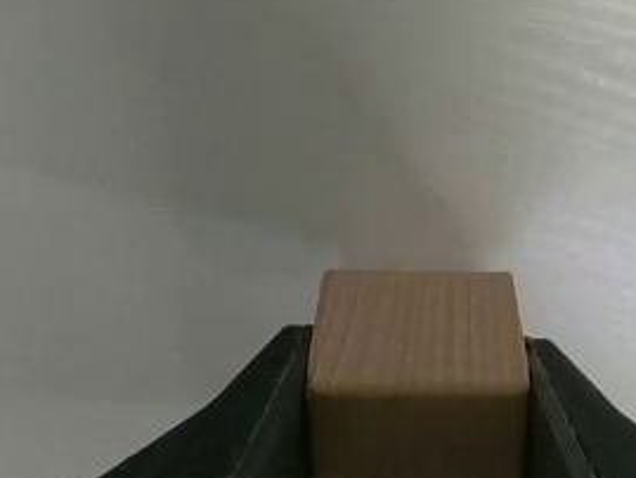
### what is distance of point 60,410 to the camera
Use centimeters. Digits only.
18.6

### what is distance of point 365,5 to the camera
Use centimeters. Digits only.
14.2

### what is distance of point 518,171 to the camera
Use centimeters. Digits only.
15.3

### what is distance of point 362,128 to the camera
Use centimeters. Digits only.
15.2

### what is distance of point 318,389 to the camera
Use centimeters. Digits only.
12.0

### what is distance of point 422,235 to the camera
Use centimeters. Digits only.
16.1

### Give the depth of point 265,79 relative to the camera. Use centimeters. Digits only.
15.0

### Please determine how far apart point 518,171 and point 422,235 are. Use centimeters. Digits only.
2.0

